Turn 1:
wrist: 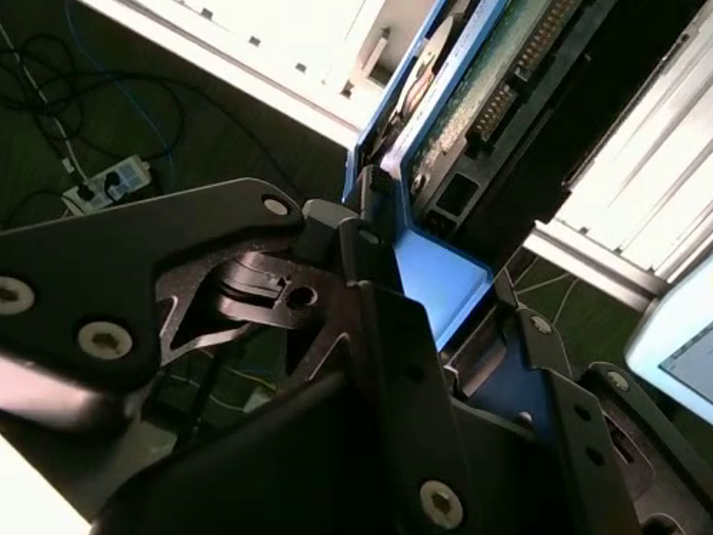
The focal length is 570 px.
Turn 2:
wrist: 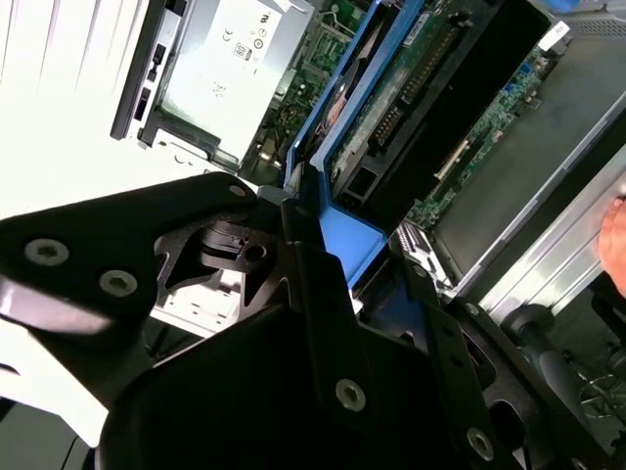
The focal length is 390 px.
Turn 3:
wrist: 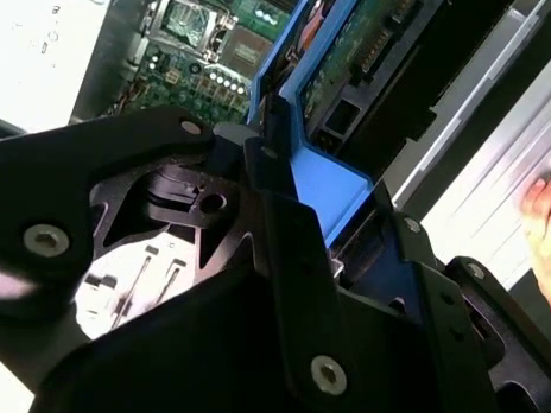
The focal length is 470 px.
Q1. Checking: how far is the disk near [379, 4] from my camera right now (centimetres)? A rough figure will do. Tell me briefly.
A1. The disk near [379, 4] has a depth from the camera of 13 cm.

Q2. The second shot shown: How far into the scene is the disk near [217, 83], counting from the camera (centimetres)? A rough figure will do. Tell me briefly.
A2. From the lens, the disk near [217, 83] is about 30 cm away.

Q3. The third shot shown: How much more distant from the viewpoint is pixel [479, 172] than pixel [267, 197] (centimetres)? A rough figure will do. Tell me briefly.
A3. The front-to-back separation from pixel [267, 197] back to pixel [479, 172] is 42 cm.

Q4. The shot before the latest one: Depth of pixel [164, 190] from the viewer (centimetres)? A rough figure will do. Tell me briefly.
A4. Relative to the camera, pixel [164, 190] sits at a depth of 9 cm.

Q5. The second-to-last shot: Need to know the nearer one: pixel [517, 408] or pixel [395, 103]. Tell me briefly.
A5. Pixel [517, 408] and pixel [395, 103] differ in depth, and the closer of them is pixel [517, 408].

